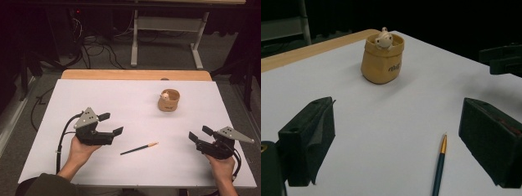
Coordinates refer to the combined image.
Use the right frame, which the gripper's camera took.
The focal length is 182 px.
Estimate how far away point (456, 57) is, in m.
0.508
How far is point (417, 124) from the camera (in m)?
0.295
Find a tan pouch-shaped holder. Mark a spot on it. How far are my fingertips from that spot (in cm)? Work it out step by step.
Where the fingertips would meet: at (395, 112), depth: about 11.4 cm
Tan pouch-shaped holder: at (382, 60), depth: about 33.6 cm
Ahead = object depth - fingertip depth = 33.6 - 11.4 = 22.2 cm
Right of the fingertips: about -0.4 cm
Down from the fingertips: about -8.1 cm
Straight-line distance = sqrt(ahead^2 + right^2 + down^2) = sqrt(22.2^2 + (-0.4)^2 + (-8.1)^2) = 23.6 cm
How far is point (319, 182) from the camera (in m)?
0.208
